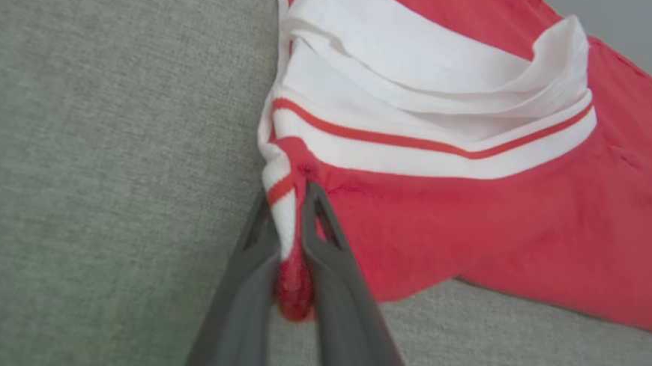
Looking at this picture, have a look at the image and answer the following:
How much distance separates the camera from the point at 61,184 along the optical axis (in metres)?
0.093

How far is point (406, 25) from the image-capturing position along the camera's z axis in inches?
6.38

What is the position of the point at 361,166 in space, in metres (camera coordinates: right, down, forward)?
(0.012, -0.006, 0.125)

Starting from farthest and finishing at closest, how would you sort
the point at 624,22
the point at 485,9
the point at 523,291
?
the point at 624,22
the point at 485,9
the point at 523,291

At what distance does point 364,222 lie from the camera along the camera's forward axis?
124mm

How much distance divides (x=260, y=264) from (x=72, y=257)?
53 mm

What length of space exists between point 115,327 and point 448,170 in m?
0.120

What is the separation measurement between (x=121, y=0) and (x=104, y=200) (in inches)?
2.87

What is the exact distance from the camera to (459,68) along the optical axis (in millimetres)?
166

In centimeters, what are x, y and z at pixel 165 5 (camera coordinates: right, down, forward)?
(-5.8, -6.4, 12.6)

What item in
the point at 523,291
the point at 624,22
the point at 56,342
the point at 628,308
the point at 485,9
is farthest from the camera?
the point at 624,22

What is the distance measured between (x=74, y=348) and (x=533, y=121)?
18.6cm

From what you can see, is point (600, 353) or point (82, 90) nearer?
point (82, 90)

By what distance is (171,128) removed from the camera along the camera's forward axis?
0.111 m

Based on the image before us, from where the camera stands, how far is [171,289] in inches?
3.81

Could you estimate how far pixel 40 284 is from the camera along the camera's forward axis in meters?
0.084

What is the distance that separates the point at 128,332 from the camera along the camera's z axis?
0.294ft

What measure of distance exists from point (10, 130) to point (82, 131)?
1.8 centimetres

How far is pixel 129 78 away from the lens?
0.110 metres

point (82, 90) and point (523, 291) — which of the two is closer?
point (82, 90)

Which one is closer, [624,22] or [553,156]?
[553,156]

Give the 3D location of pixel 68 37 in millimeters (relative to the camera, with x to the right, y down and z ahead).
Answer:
(-80, -46, 106)
